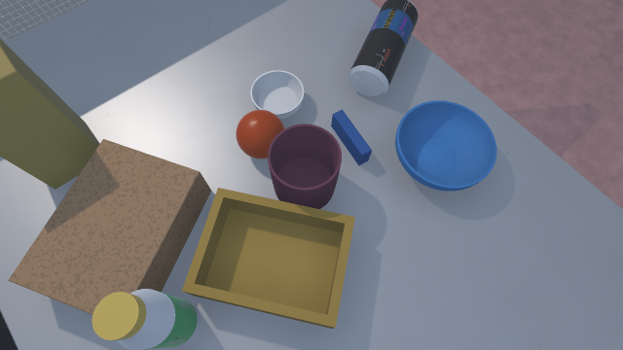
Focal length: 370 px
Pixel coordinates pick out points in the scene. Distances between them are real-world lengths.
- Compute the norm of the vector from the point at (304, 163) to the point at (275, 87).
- 12 cm.
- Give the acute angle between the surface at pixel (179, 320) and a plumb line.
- 0°.
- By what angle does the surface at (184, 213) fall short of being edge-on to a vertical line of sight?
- 0°.
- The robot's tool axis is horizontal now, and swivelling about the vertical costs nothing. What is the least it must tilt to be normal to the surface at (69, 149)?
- 0°.
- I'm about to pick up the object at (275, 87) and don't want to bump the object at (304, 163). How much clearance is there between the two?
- 5 cm.
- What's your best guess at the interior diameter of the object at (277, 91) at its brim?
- 6 cm.
